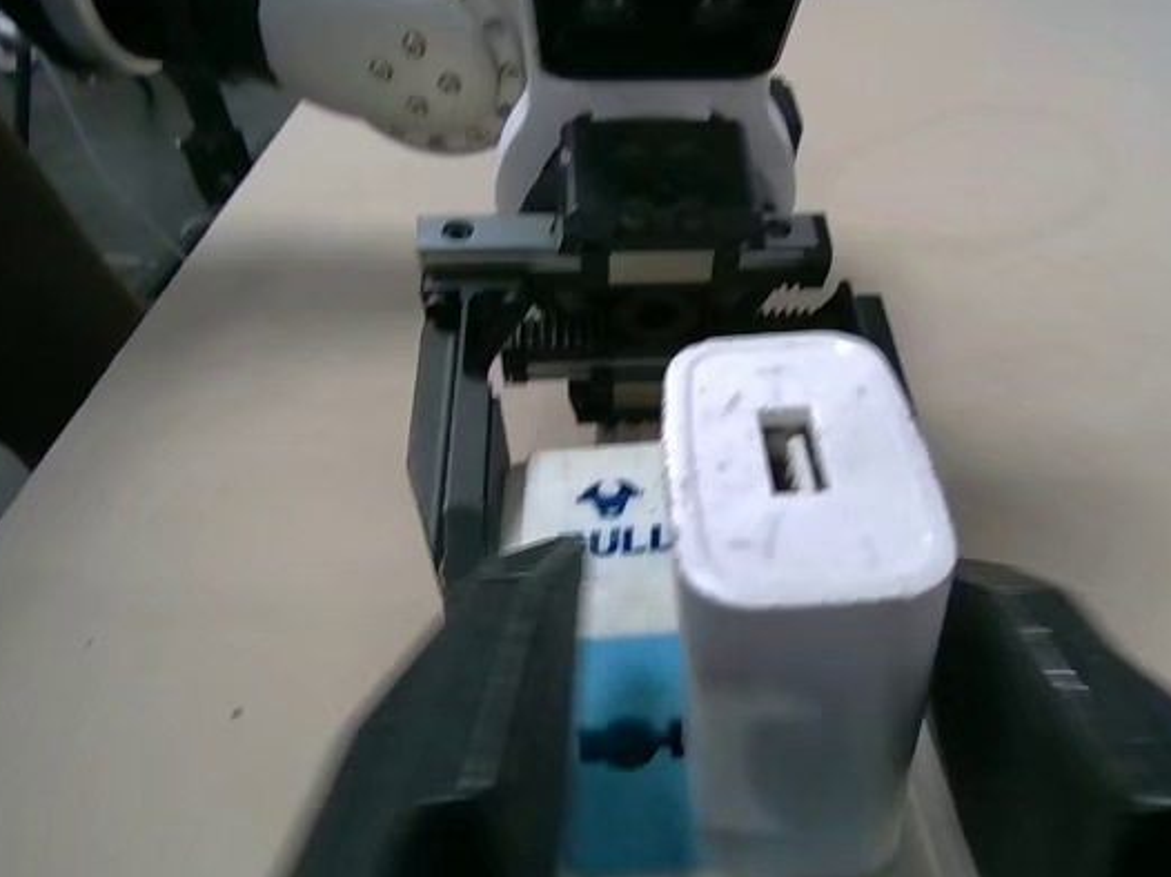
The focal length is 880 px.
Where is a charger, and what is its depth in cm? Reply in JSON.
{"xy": [811, 602], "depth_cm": 6.9}
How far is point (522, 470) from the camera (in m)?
0.140
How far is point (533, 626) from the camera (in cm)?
7.7
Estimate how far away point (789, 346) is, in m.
0.094
